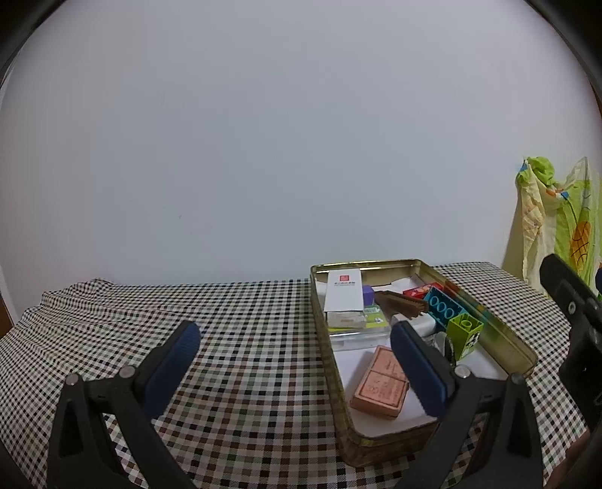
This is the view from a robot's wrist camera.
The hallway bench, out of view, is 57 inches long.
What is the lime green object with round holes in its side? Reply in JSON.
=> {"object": "toy block"}
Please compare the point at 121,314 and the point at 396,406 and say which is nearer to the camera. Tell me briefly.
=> Looks like the point at 396,406.
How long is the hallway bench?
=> The hallway bench is 57 inches long.
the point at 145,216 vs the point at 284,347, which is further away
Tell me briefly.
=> It's the point at 145,216.
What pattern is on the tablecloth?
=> Small checks
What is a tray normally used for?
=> Holding or carrying things
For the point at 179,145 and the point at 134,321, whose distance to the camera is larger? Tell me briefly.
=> The point at 179,145 is further away.
